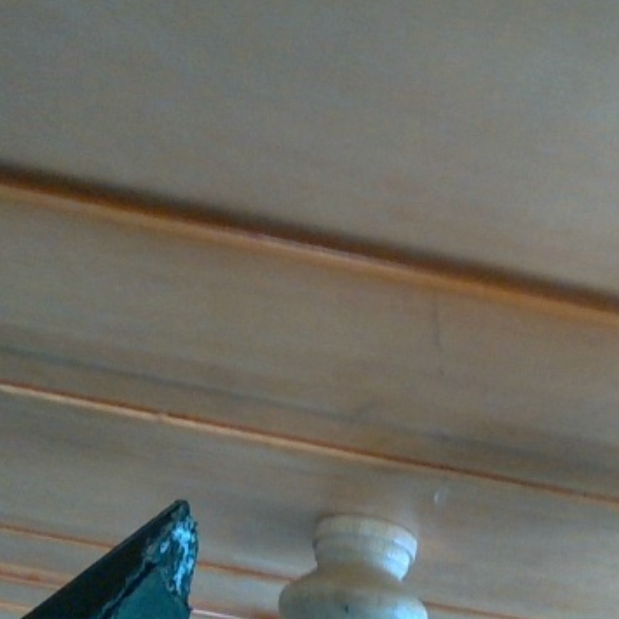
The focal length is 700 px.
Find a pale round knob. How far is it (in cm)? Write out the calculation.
Location: (353, 586)
Endpoints: (285, 586), (405, 586)
Size in the image = 405 − 285 = 120 px
Real size ≈ 1.9 cm
Distance = focal length × real size ÷ size in the image = 700 × 1.9 ÷ 120 = 11.1 cm
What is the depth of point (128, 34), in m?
0.052
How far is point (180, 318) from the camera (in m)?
0.070
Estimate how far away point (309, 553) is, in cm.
13.2
